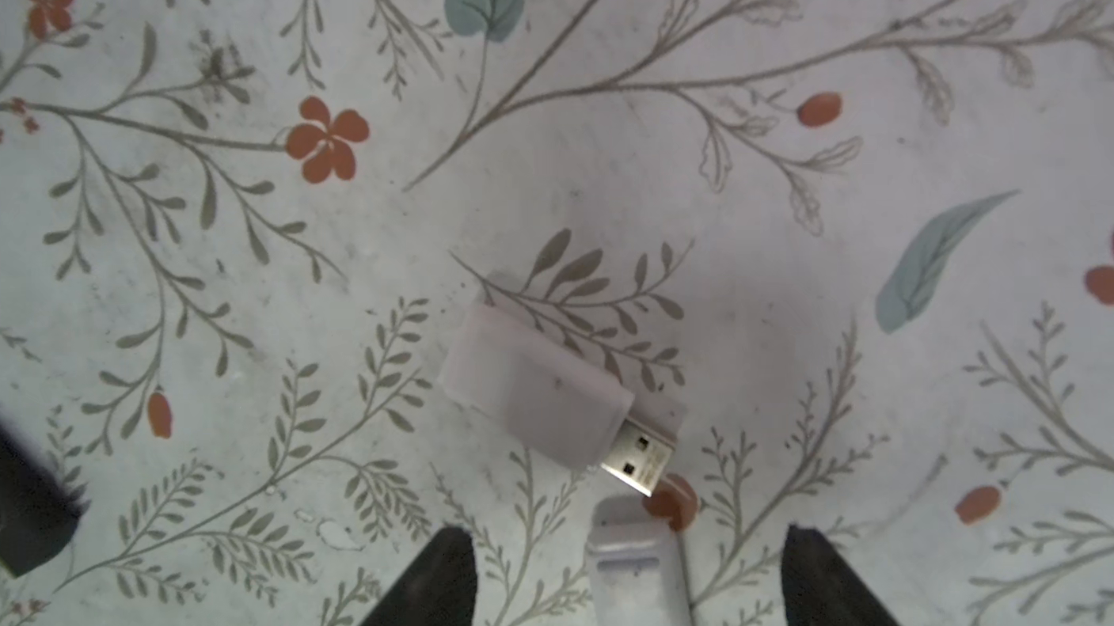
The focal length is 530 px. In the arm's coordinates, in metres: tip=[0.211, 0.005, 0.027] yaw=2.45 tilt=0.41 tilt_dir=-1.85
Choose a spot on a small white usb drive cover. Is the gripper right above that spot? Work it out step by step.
Small white usb drive cover: at (636, 574)
Where the gripper would land: (644, 513)
Error right in the image ≈ -0.001 m
Error up in the image ≈ -0.010 m
Image right, in the arm's axes = (cos(yaw), sin(yaw)) = (cos(2.45), sin(2.45)) = (-0.770, 0.638)
Image up, in the arm's axes = (-sin(yaw), cos(yaw)) = (-0.638, -0.770)
Move = error right × image right + error up × image up = -0.001 × (-0.770, 0.638) + (-0.010) × (-0.638, -0.770) = (0.007, 0.007) m
Target = tip + move = (0.211, 0.005) + (0.007, 0.007) = (0.218, 0.012) m
Length of the move = √(0.007² + 0.007²) = 0.010 m
Lined up (within 0.02 m)? 0.010 < 0.02, so yes
